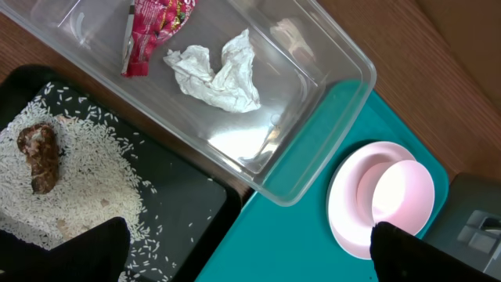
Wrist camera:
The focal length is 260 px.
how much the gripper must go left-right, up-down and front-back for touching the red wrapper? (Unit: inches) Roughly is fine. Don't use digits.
Four inches to the left; three inches up; nine inches forward
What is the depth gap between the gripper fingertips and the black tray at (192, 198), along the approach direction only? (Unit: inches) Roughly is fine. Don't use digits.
Eight inches
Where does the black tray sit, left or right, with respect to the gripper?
Left
